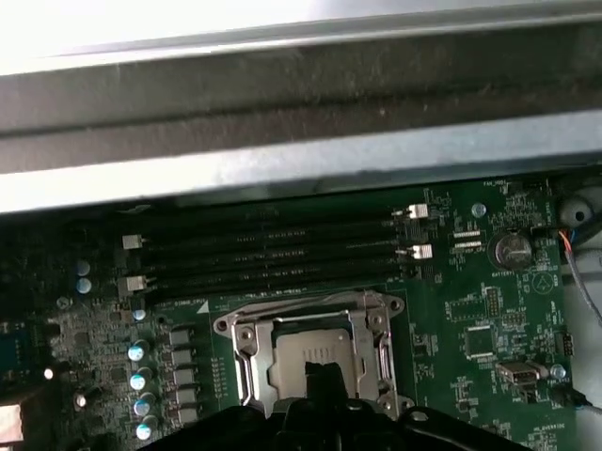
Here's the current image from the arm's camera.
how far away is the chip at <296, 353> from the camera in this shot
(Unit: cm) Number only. 19.3
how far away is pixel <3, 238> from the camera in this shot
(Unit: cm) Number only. 19.5
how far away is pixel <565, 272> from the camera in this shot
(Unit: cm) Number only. 22.6
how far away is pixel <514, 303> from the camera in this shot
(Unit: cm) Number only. 20.6
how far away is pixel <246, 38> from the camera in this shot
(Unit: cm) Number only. 22.3
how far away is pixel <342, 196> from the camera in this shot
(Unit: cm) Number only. 19.8
